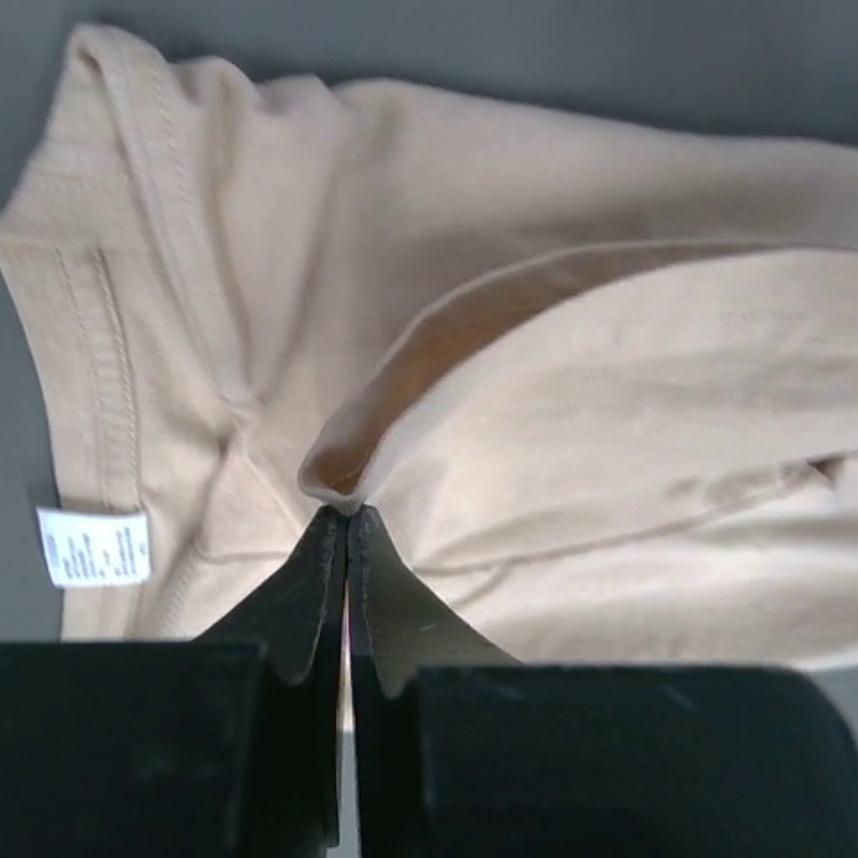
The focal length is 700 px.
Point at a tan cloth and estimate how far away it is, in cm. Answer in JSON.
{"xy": [308, 304], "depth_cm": 18.4}
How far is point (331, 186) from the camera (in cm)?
17.0
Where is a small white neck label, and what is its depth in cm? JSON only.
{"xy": [90, 549], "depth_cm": 21.3}
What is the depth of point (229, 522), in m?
0.216
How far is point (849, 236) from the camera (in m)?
0.209
